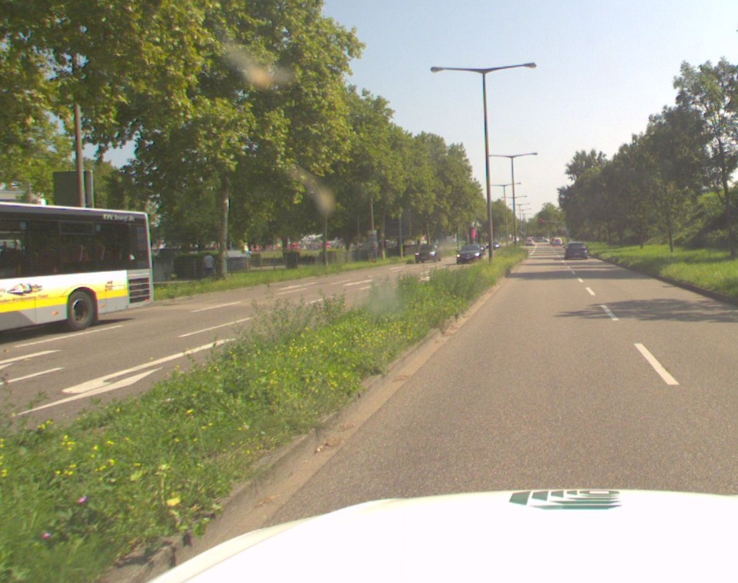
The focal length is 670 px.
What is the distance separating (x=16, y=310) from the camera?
15282 millimetres

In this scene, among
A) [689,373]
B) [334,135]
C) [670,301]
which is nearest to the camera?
[689,373]

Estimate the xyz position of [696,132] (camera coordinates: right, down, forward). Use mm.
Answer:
(14014, -6722, 26144)

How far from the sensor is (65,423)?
5574 millimetres

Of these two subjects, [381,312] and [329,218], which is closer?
[381,312]

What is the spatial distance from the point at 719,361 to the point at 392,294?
7.75 m

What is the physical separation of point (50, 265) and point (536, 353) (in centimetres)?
1133

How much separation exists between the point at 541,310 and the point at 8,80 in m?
16.9

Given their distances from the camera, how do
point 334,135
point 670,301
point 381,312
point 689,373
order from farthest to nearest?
1. point 334,135
2. point 670,301
3. point 381,312
4. point 689,373

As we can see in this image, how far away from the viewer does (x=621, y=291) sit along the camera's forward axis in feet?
62.0

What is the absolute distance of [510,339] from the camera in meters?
10.5

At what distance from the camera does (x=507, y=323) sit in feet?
41.7

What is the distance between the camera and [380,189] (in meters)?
50.3

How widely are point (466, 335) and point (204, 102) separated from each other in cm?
1836

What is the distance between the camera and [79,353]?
13.0 meters

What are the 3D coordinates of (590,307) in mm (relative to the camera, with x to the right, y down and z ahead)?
(5116, 410, 14863)

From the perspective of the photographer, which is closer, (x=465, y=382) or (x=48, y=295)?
(x=465, y=382)

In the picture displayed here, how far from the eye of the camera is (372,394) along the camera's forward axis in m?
7.05

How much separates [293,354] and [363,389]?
1.02 m

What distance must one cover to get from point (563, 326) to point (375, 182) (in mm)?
39642

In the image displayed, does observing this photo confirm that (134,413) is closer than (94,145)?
Yes

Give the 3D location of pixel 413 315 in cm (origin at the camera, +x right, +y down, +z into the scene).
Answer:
(80, 37, 1090)

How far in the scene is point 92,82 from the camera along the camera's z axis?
17.3m
